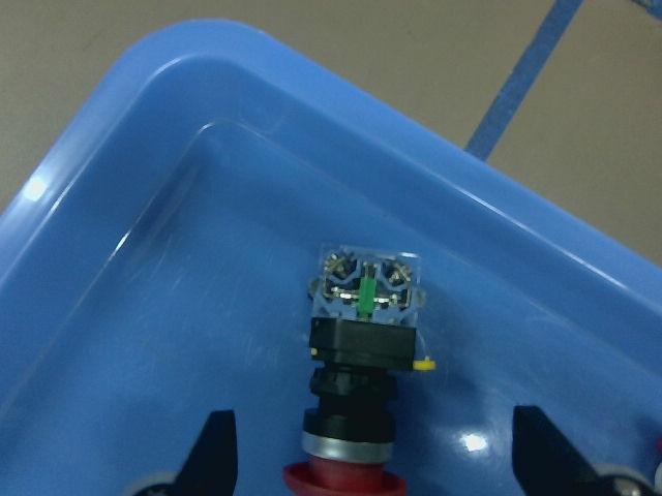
What's the camera depth reading for the spot at pixel (137, 82)?
=> 15.7cm
How far off is the spot at pixel (544, 363) from the spot at pixel (583, 137)?
=> 9.2cm
Can you tell how far the spot at pixel (426, 218) is from the camera?
=> 17.2cm
Measure how far the spot at pixel (83, 327) and the spot at pixel (139, 213) are from each other.
=> 4.4cm
How far back from the lens is the spot at pixel (83, 327)?
=> 16.8cm
Camera distance of the spot at pixel (227, 276)?
=> 17.2cm
